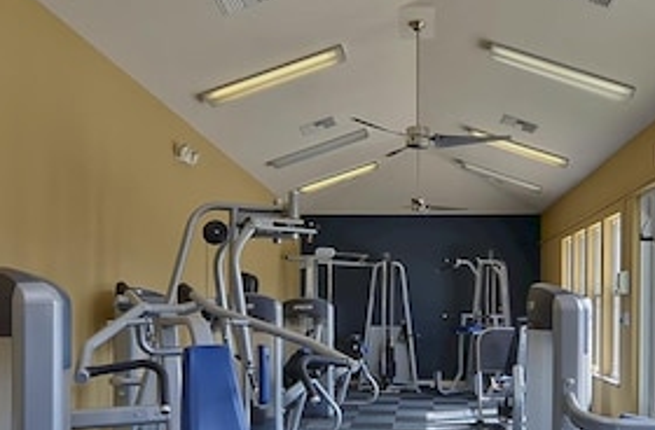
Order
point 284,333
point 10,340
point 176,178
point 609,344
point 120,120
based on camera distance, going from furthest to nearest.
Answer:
point 609,344 > point 176,178 > point 120,120 > point 284,333 > point 10,340

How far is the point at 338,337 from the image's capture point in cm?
1150

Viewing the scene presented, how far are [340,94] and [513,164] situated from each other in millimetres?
3006

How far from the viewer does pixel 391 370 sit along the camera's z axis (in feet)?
35.1

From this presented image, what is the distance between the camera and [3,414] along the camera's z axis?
237 centimetres

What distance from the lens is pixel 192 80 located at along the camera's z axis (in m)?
5.44

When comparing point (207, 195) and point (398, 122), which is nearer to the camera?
point (207, 195)

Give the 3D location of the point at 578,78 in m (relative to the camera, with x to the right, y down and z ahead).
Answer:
(1.86, -0.99, 5.39)

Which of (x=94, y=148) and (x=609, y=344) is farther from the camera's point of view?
(x=609, y=344)

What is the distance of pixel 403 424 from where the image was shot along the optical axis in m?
7.46

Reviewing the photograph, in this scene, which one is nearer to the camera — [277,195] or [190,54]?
[190,54]

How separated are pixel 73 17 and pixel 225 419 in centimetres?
245

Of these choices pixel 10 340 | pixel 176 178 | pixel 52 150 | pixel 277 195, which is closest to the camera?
pixel 10 340

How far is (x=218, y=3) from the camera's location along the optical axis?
14.5 ft

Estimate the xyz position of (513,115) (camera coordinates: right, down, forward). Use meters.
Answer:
(1.77, -0.92, 6.93)

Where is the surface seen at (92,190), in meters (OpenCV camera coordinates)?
(-1.37, -0.12, 4.52)

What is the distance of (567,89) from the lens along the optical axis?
5.80m

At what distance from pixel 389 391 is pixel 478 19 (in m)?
6.42

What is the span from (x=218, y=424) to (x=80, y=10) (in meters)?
2.43

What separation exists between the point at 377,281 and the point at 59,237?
25.2 feet

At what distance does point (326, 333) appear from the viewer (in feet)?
26.0

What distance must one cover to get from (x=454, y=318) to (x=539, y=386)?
784 centimetres

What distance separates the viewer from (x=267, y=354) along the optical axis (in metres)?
5.37
